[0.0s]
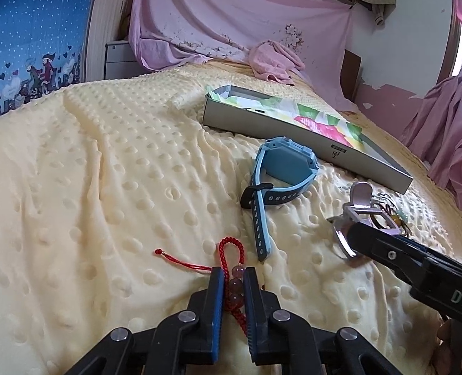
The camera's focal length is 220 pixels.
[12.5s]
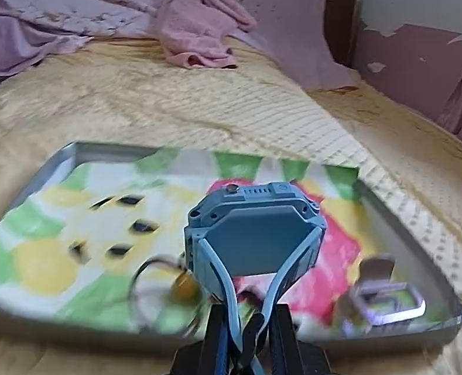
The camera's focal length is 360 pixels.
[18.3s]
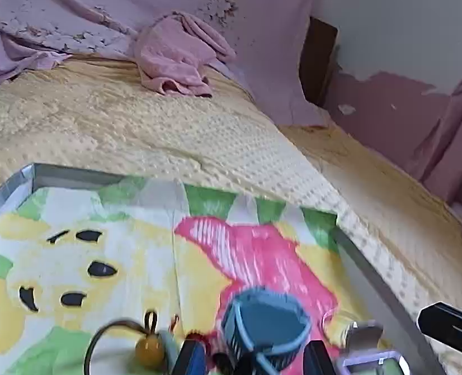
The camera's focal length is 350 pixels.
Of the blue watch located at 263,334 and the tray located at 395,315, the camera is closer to the blue watch.
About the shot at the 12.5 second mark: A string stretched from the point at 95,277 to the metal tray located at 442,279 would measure 28.1 centimeters.
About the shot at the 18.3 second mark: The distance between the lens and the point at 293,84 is 161.7 centimeters.
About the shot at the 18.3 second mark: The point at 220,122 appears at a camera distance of 79.2 centimeters.
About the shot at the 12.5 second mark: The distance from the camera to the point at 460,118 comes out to 97.5 centimeters.
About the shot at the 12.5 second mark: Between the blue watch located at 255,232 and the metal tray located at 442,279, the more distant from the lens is the metal tray.
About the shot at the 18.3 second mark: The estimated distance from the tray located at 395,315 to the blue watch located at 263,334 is 15.5 centimeters.
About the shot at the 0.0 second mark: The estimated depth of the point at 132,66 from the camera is 115.6 centimeters.
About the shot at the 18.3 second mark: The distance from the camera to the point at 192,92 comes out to 98.6 centimeters.
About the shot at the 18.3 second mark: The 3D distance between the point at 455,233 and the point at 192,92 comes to 83.6 centimeters.
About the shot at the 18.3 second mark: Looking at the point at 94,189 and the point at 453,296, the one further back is the point at 453,296.
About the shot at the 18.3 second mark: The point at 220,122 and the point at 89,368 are 67.9 centimeters apart.
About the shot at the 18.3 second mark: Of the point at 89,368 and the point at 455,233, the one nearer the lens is the point at 89,368.
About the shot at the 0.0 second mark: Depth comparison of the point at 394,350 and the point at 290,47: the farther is the point at 290,47.
